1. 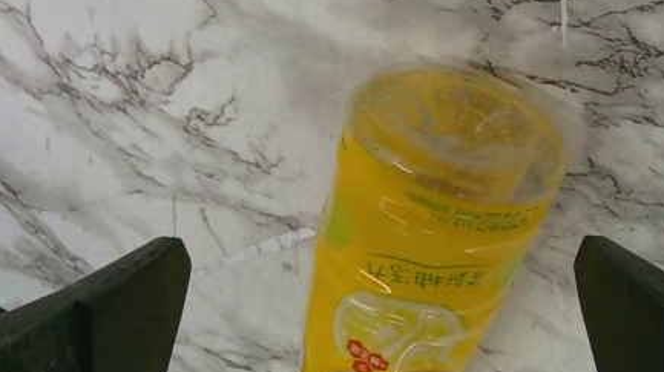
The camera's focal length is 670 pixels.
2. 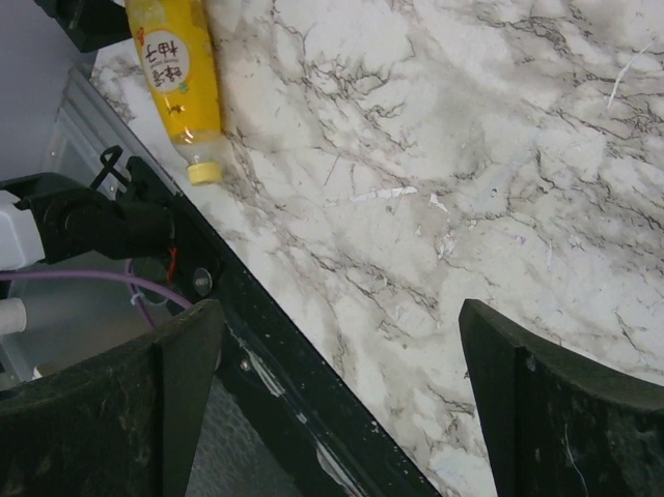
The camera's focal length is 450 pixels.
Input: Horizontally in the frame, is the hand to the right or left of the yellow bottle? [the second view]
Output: right
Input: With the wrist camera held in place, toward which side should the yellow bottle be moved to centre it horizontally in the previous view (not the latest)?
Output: left
